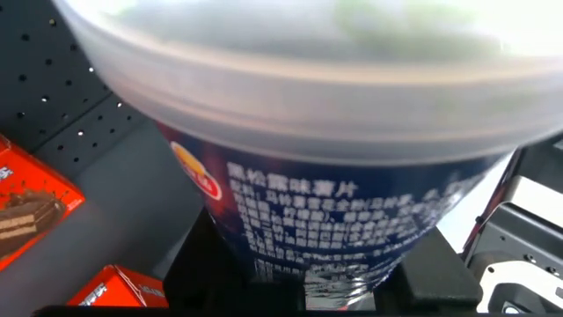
1. Tell me if pixel (62, 62) is nearer to the camera than 10cm.
No
2. What is the depth value of pixel (512, 170)? Reply in plain English.
About 41.6cm.
3. Please give distance of pixel (62, 62) from pixel (113, 245). Reply in plain English.
Around 17.7cm, point to point.
4. How far away does pixel (57, 267) sit from the point where this was shot? Reply in plain English.
It's roughly 26.8cm from the lens.
